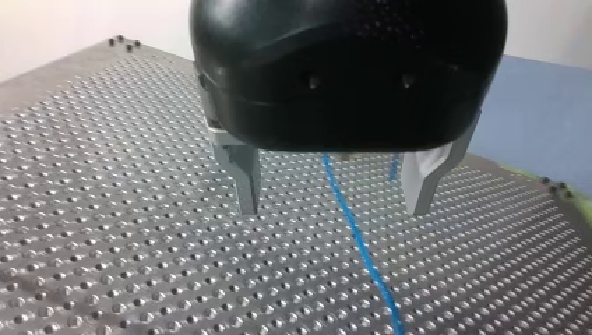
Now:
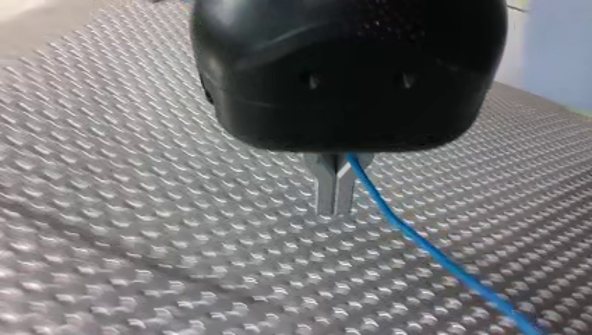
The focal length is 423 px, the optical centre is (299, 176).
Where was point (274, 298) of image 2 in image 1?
out of view
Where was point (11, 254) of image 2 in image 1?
out of view
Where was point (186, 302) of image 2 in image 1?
out of view
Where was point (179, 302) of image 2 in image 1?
out of view
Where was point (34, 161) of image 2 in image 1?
out of view
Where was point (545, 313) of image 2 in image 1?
out of view
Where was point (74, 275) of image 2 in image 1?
[20, 327]
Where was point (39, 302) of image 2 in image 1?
out of view
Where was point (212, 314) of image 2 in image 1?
out of view
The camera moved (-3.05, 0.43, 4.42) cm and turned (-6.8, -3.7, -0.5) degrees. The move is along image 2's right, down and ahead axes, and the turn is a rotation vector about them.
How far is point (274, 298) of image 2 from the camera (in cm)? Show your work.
Same point in image 1: out of view, so can't triangulate
Depth by eye ≈ 27.1 cm
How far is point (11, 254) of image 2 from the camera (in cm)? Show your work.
Same point in image 1: out of view, so can't triangulate
Depth by eye ≈ 24.8 cm
